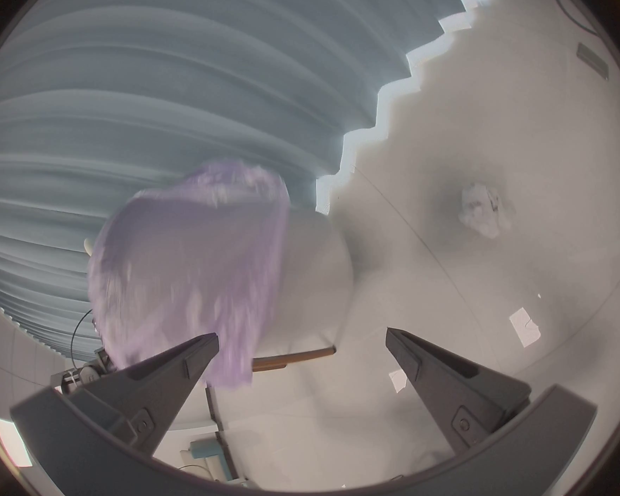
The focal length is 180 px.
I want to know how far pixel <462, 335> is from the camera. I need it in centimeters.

~29.0 cm

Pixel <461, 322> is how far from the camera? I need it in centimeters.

~29.7 cm

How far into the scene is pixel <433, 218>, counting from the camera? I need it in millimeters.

~370 mm

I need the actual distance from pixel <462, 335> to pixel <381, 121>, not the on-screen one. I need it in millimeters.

~617 mm

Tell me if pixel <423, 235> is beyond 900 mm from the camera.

No

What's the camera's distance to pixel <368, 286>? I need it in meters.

~0.505 m

